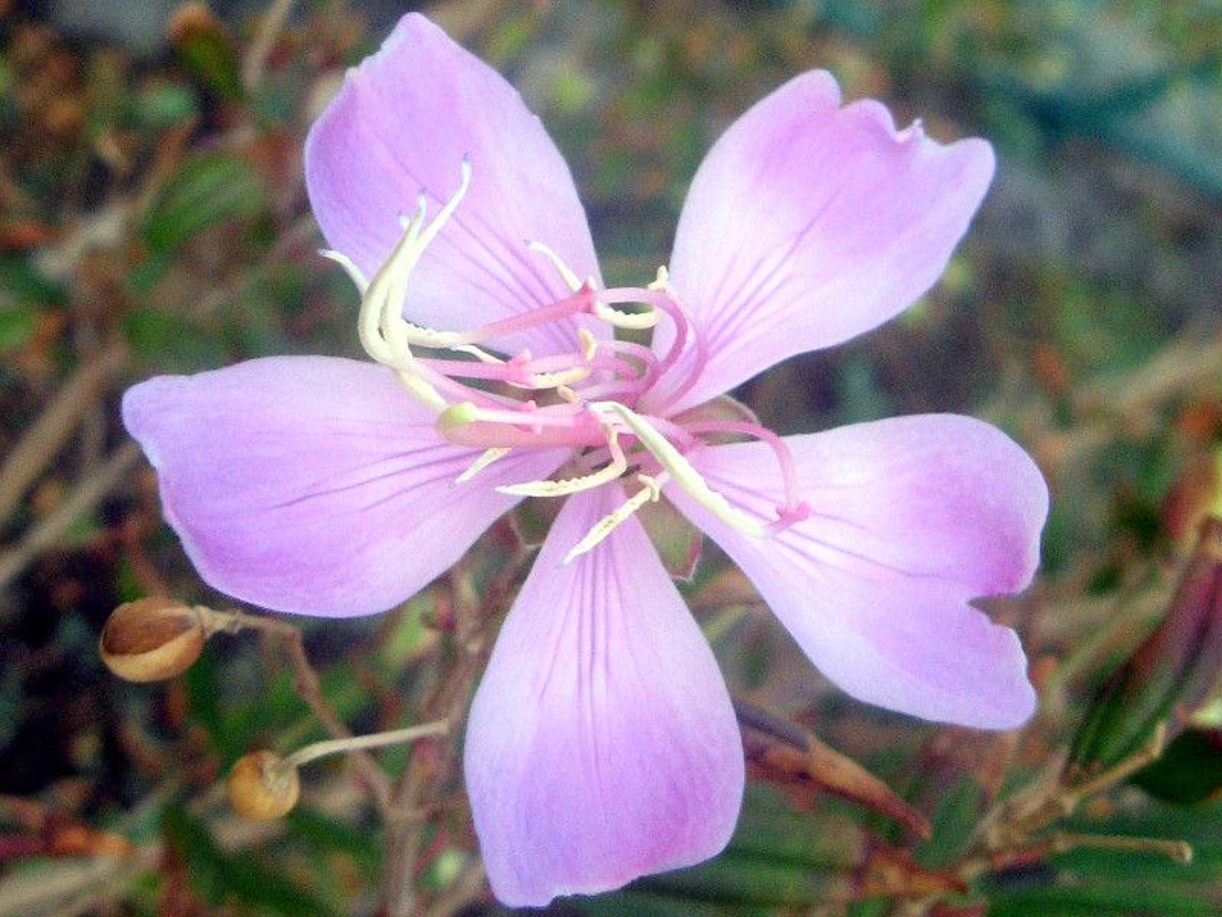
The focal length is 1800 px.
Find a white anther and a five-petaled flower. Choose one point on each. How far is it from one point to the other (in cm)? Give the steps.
White anther: at (394, 291), depth ≈ 11.0 cm
Five-petaled flower: at (613, 443), depth ≈ 12.0 cm
Gap in the image plane ≈ 1.6 cm
Depth gap = 12.0 - 11.0 = 1.0 cm
Straight-line distance = √(gap in the image plane² + depth gap²) = √(1.6² + 1.0²) = 1.9 cm
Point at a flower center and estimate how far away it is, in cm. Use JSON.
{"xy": [561, 385], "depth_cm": 12.3}
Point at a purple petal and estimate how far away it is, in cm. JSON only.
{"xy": [313, 482], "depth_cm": 12.0}
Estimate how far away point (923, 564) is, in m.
0.124
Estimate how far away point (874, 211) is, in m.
0.132
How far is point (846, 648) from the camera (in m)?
0.122
